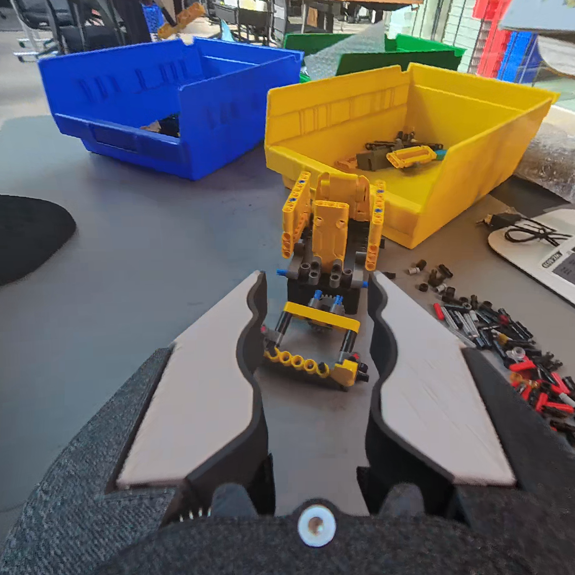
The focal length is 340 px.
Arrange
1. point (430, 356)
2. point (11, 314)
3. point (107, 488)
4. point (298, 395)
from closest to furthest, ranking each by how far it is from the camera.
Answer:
1. point (107, 488)
2. point (430, 356)
3. point (298, 395)
4. point (11, 314)

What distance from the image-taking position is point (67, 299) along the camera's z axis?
28.4 cm

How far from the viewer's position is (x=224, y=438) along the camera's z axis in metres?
0.068

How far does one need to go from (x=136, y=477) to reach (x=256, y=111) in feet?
1.684

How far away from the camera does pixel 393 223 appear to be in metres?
0.309

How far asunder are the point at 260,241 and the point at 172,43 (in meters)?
0.440

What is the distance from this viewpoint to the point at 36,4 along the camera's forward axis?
3.620 metres

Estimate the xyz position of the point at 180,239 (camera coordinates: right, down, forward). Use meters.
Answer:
(-0.101, -0.045, 0.346)

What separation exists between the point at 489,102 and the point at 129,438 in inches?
22.00

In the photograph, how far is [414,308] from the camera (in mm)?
105

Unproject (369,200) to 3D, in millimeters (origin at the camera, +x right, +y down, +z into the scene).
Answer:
(78, -78, 306)

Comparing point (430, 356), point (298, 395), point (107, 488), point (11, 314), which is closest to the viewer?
point (107, 488)

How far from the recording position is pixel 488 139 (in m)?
0.294

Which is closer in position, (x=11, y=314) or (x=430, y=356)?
(x=430, y=356)

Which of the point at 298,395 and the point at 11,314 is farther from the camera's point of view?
the point at 11,314

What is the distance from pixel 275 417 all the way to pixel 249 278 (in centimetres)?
11.1

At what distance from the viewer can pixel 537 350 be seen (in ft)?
0.729

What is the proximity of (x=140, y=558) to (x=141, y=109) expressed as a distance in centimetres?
63.0

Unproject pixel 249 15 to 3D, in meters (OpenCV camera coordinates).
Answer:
(-0.208, -1.642, 2.194)

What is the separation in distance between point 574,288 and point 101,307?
0.396 m

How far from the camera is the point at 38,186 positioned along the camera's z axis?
432 millimetres

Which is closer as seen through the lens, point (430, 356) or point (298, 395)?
point (430, 356)

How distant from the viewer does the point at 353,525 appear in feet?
0.160
